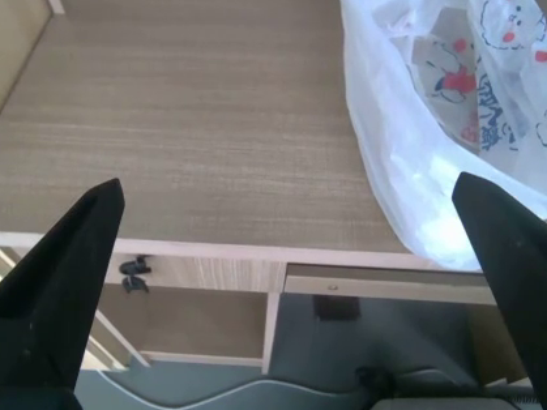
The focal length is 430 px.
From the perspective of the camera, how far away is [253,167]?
1.383 feet

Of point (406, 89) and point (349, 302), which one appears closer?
point (406, 89)

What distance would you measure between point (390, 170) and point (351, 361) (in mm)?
771

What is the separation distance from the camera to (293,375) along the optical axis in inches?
38.53

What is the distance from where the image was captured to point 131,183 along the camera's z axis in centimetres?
40.3

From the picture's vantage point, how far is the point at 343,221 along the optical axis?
39.4cm

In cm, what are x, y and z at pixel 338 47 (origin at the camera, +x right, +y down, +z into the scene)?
(7.6, -18.8, 53.3)

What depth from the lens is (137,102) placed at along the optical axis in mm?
463

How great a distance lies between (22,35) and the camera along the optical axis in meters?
0.48

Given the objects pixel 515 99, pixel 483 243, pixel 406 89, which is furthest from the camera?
pixel 515 99

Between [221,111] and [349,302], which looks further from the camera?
[349,302]

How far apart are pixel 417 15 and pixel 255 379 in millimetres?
782

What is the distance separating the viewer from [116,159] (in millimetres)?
419

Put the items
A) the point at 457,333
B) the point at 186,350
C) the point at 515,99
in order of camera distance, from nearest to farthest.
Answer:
1. the point at 515,99
2. the point at 186,350
3. the point at 457,333

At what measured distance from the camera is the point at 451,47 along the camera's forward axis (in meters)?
0.52

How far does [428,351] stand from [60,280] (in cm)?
106.9

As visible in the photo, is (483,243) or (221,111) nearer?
(483,243)

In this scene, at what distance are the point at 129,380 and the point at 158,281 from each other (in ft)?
1.95

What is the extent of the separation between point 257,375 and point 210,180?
694 mm

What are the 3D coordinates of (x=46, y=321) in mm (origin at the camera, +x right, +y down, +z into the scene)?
(-43, 22, 80)

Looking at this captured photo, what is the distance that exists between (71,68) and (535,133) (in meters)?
0.47

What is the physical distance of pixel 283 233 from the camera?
38.2cm

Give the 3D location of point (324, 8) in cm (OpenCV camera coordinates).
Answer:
(6.4, -25.4, 57.6)
